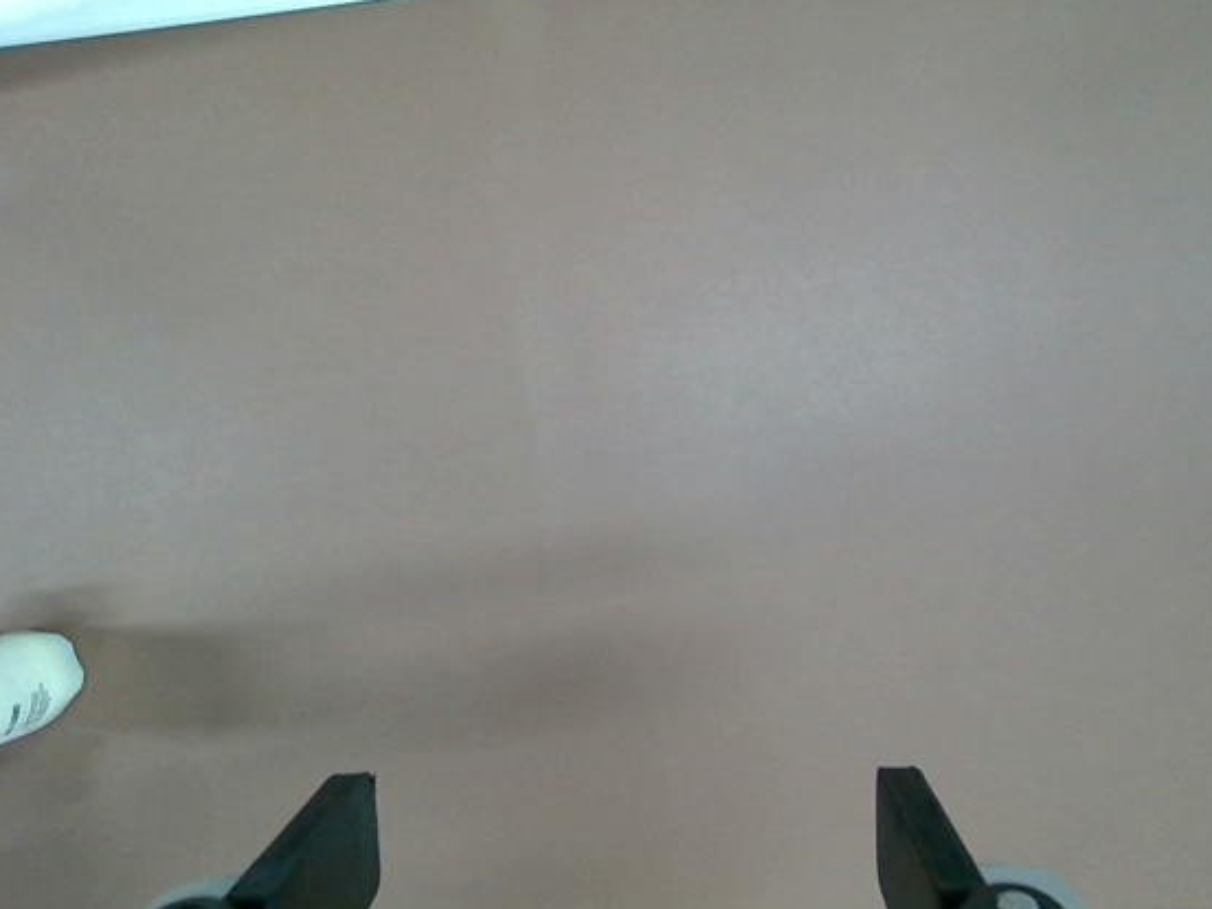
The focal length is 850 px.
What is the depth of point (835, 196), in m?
0.608
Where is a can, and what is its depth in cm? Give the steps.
Position in the image: (20, 686)
Edges: (30, 631), (30, 734)
Apparent size = 734 - 631 = 103 px
Physical size: about 7.0 cm
Depth = focal length * physical size / apparent size = 850 * 7.0 / 103 = 57.8 cm
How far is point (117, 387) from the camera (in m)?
0.617
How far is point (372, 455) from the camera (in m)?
0.619
